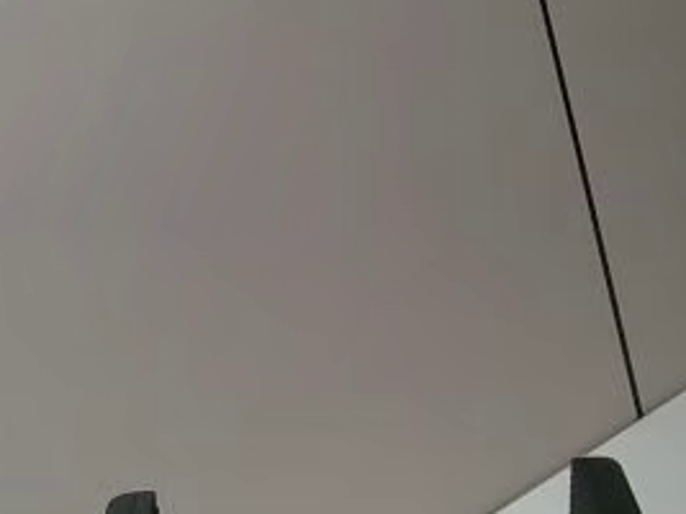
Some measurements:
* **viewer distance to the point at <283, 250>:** 499 millimetres.
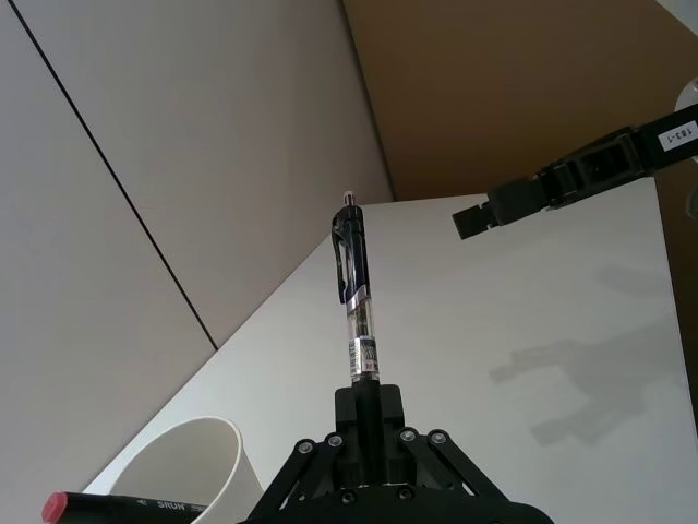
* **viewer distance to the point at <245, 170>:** 624 millimetres.
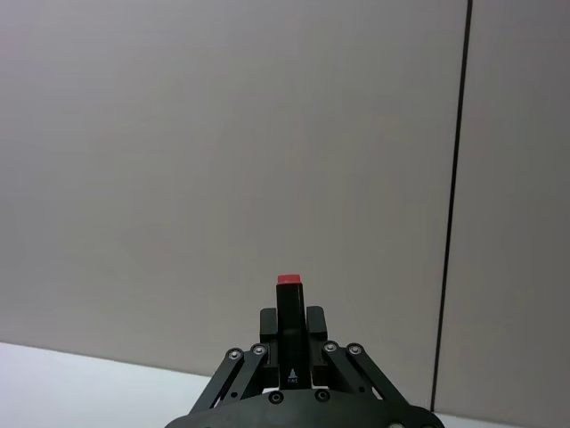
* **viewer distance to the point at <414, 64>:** 322 millimetres.
